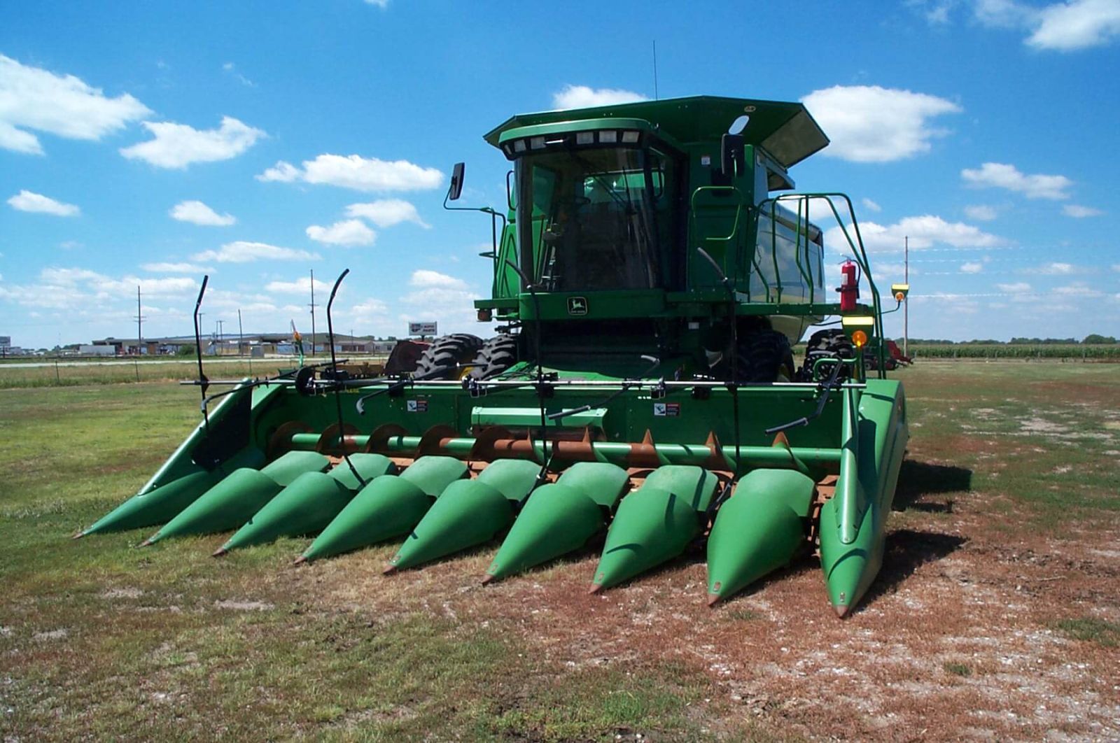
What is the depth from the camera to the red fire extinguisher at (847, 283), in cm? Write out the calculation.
Opposite edges: (847, 260), (847, 312)
Real span parallel to the image plane: about 38.1 cm
Span in the image = 312 - 260 = 52 px
Focal length: about 870 px
Depth = focal length * real span / span in the image = 870 * 38.1 / 52 = 637.4 cm
